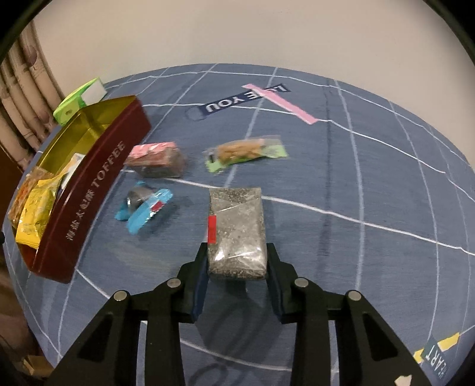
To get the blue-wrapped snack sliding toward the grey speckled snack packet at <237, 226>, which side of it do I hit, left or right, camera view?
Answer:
left
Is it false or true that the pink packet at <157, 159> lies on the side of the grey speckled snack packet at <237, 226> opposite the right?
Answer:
true
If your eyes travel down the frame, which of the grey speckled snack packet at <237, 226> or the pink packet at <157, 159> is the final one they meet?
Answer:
the grey speckled snack packet
